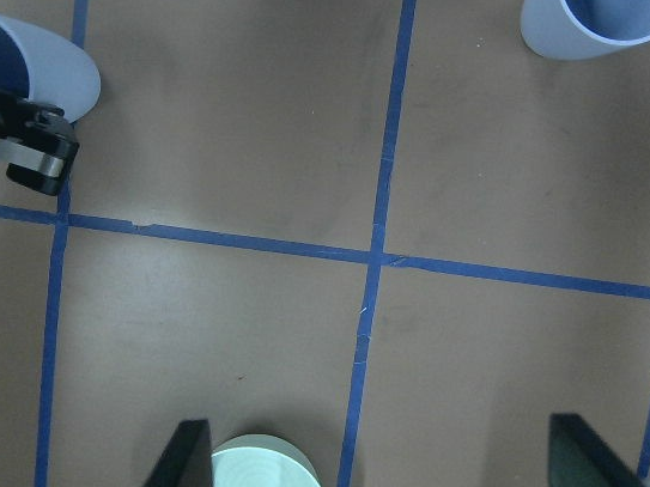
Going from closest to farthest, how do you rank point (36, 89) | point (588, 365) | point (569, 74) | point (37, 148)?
point (37, 148)
point (36, 89)
point (569, 74)
point (588, 365)

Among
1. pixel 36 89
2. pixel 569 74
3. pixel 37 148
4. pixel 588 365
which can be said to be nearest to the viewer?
pixel 37 148

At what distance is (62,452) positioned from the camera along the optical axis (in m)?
0.46

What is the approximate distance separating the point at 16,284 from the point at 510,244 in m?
0.39

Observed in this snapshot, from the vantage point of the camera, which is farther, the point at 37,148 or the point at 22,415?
the point at 22,415

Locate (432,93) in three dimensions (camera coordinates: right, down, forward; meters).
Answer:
(0.081, -0.112, 0.413)

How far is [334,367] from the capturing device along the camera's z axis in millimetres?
443

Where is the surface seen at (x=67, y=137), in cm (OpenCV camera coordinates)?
(-12.8, -5.3, 27.8)

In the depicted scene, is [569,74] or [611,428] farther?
[611,428]

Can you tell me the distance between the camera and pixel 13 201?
435 millimetres

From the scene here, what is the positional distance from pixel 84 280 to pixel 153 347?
0.248 feet

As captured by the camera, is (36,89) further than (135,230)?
No

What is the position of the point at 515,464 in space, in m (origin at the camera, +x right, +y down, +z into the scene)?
(0.153, 0.178, 0.448)

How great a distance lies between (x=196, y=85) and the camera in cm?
41.9

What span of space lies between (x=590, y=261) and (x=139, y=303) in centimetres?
35.2

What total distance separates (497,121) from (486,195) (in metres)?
0.06

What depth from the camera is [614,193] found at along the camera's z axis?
0.42 metres

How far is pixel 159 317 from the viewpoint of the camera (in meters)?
0.44

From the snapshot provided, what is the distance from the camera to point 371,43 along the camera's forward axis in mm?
410

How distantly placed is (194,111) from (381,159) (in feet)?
0.48

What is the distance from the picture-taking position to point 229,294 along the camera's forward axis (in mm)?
439

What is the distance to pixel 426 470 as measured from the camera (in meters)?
0.45

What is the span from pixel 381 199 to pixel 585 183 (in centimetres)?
15.5
